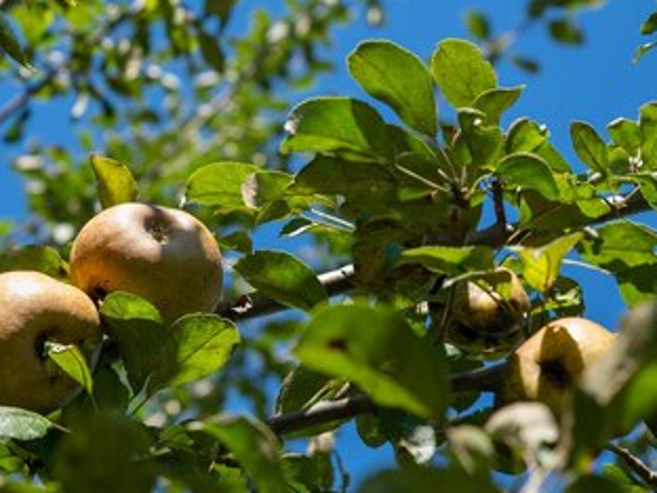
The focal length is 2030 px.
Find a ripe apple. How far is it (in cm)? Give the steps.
Location: (150, 258)
Opposite edges: (76, 241), (222, 277)
Size in pixels = √((222 - 76)² + (277 - 241)²) = 150 px
True size ≈ 7.1 cm
Depth = focal length × true size / size in pixels = 2030 × 7.1 / 150 = 96.1 cm
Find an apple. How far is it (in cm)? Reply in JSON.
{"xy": [17, 340], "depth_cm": 89.7}
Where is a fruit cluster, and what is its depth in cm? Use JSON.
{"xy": [68, 310], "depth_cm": 91.3}
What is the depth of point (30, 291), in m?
0.910
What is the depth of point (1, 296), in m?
0.911
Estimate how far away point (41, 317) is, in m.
0.902
